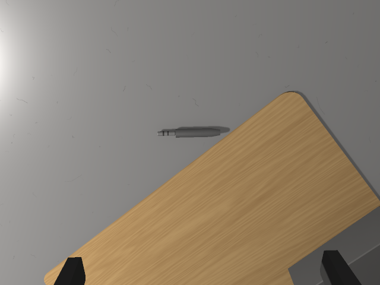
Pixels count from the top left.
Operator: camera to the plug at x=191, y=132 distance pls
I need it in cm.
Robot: 26.4 cm
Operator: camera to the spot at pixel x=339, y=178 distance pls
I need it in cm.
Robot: 29.5 cm
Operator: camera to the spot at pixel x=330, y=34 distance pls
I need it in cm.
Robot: 24.1 cm
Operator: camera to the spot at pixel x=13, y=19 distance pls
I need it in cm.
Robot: 22.8 cm
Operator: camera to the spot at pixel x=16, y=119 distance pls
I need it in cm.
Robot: 26.0 cm
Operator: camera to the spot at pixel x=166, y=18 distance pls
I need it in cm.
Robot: 23.2 cm
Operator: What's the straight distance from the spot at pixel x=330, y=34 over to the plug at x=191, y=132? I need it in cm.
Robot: 12.1 cm
